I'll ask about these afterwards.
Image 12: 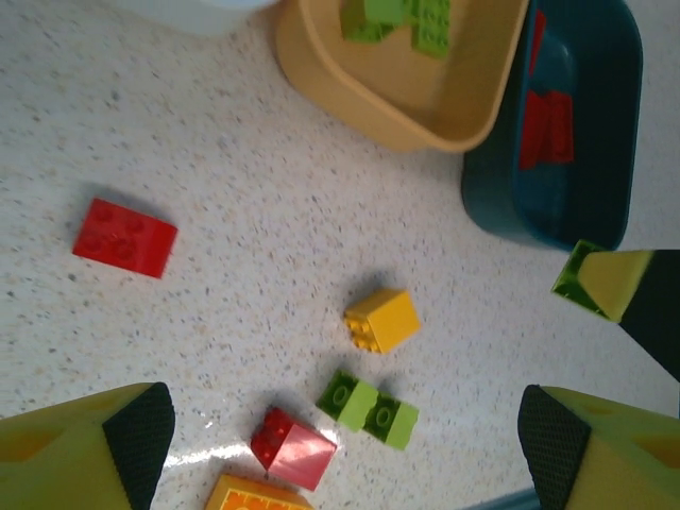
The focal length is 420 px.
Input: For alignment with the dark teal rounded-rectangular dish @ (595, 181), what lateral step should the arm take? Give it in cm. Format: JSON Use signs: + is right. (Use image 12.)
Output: {"right_cm": 24.7}
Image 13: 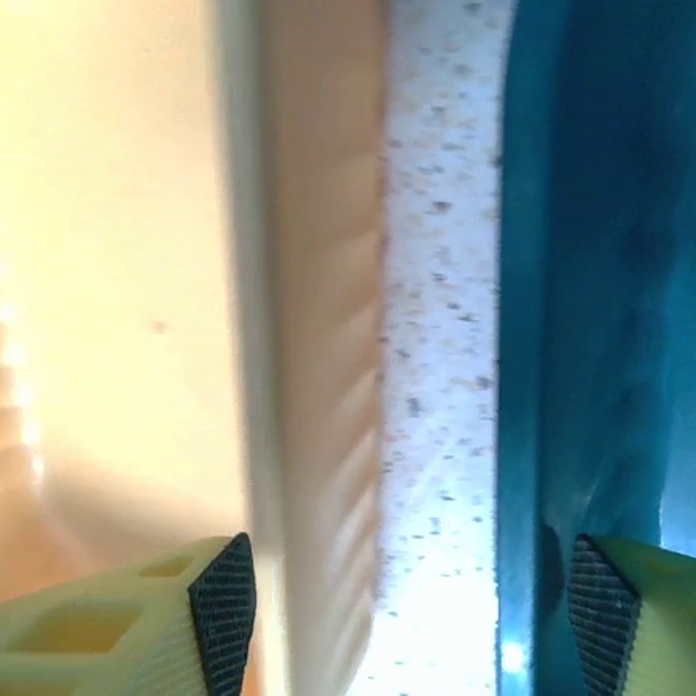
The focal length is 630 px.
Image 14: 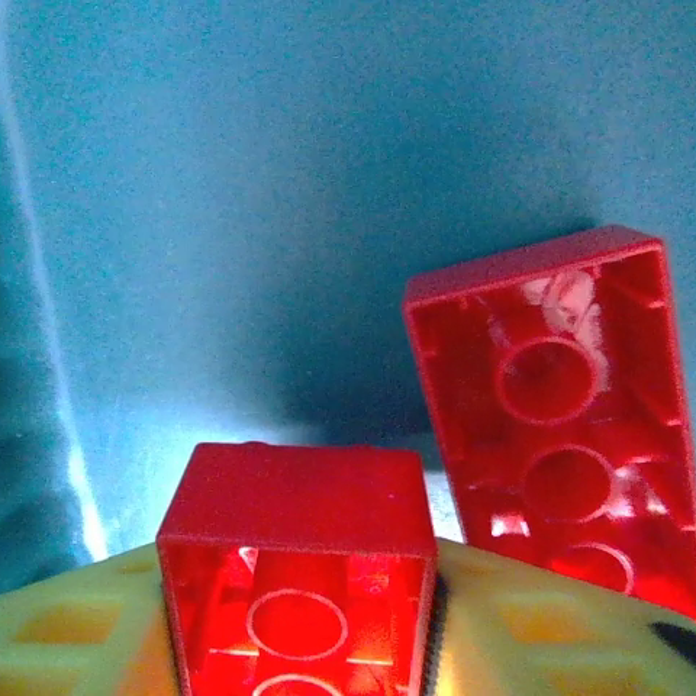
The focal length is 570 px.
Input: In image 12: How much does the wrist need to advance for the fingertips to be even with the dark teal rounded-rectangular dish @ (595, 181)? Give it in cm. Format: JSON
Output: {"estimate_cm": 33.4}
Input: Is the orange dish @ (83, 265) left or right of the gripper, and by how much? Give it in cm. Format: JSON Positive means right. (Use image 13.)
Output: {"right_cm": -9.9}
